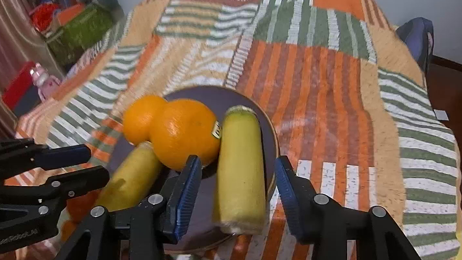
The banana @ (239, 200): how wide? Roughly 1.4 inches.
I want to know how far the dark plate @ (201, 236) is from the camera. The camera is 5.6 inches from the dark plate @ (201, 236).
